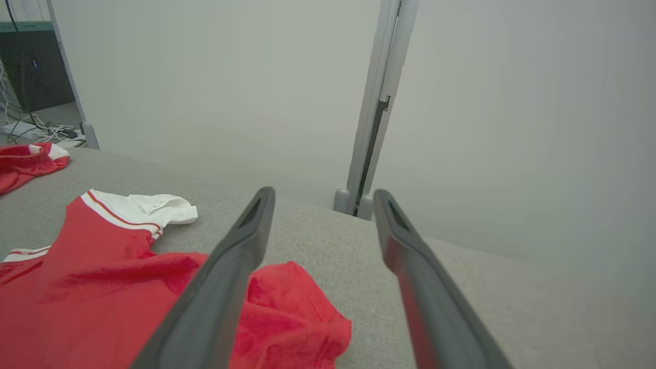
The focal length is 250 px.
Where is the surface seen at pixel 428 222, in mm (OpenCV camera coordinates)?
(266, 106, 648)

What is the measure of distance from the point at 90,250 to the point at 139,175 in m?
0.215

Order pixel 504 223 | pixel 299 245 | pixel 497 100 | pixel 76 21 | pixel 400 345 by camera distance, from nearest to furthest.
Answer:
pixel 400 345 → pixel 299 245 → pixel 497 100 → pixel 504 223 → pixel 76 21

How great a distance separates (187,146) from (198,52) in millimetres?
286

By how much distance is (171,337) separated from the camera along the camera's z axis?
0.053 metres

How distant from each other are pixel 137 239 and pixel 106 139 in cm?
88.2

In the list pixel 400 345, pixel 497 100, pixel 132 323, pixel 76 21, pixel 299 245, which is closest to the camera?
pixel 132 323

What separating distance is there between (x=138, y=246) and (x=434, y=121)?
0.544m

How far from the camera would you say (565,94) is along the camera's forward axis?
0.440 metres

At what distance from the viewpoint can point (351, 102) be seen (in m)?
0.565

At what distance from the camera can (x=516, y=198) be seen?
0.552 meters

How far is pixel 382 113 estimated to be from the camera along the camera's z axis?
0.566 m

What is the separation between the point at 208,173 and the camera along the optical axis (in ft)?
2.597

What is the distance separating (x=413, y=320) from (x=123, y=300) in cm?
24.1

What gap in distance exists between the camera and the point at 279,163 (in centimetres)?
69.7

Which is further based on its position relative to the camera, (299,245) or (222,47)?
(222,47)

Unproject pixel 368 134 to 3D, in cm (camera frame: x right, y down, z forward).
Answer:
(9.9, -11.2, 59.3)

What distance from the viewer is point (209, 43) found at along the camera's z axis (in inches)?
23.43

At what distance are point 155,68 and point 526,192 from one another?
3.226 ft

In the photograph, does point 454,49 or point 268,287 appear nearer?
point 268,287

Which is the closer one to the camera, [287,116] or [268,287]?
[268,287]

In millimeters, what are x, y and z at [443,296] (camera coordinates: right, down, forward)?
(30, 30, 64)

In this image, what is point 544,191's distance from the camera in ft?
1.730
